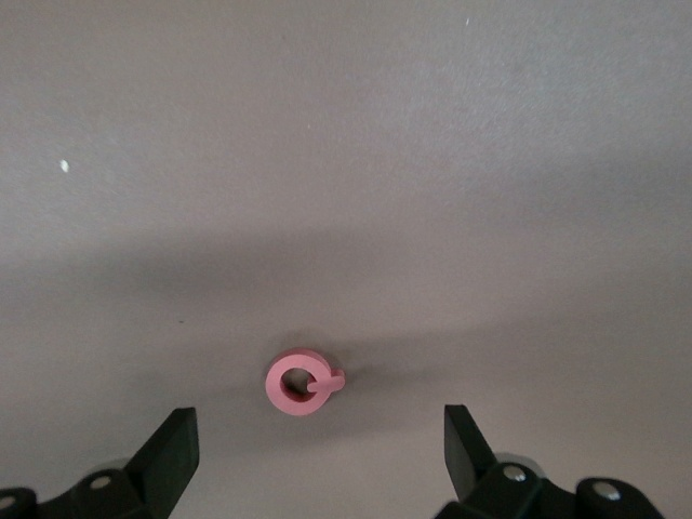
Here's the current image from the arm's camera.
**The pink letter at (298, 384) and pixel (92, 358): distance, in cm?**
It's about 10.6 cm.

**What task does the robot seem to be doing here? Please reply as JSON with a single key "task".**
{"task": "approaching a small object on a flat surface, possibly to pick it up"}

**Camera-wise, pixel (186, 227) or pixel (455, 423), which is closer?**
pixel (455, 423)

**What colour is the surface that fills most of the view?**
Pale greyish beige

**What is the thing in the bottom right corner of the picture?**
It looks like one of the gripper's fingers, with screws in it.

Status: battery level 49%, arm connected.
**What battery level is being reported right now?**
The battery level is reported as 49%.

